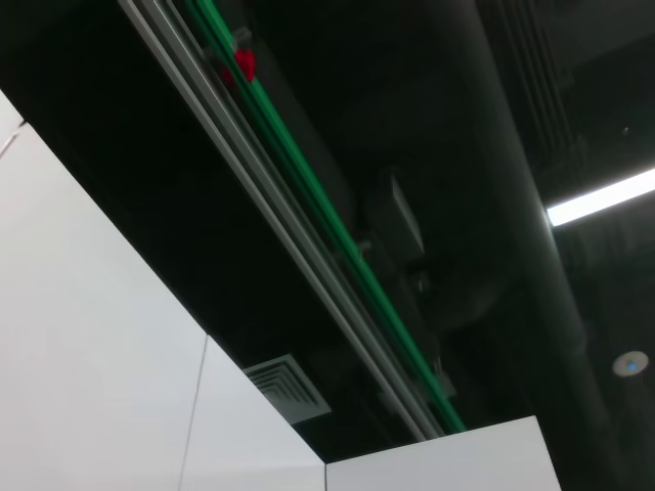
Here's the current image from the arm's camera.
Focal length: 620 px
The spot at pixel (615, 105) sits 244 centimeters from the camera.
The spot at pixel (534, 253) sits 278 centimeters from the camera.
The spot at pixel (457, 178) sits 255 centimeters from the camera.
